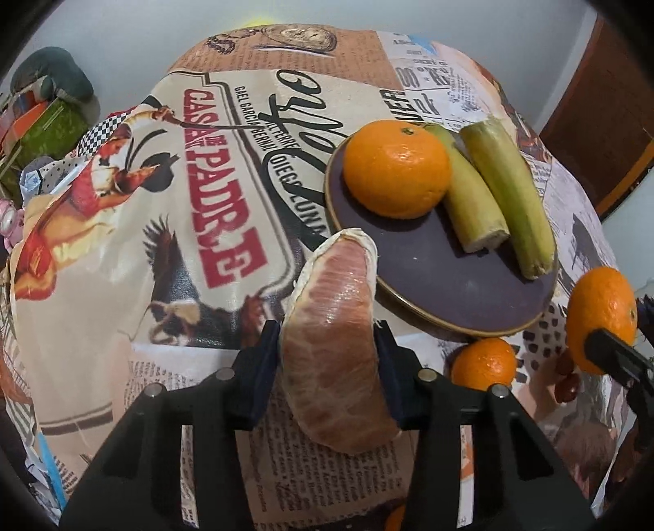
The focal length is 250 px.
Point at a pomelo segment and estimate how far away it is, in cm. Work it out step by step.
Position in the image: (333, 347)
Edges: (279, 350), (373, 338)
Size in pixels = √((373 - 279)² + (350 - 338)²) = 95 px
Physical size ≈ 4.0 cm
Depth = focal length × physical size / size in pixels = 250 × 4.0 / 95 = 10.5 cm
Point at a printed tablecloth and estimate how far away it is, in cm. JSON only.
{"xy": [123, 245], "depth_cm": 12.3}
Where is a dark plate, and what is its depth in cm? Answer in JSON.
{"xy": [429, 282], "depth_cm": 13.5}
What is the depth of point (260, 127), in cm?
21.5
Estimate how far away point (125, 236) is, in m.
0.125
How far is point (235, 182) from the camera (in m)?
0.165
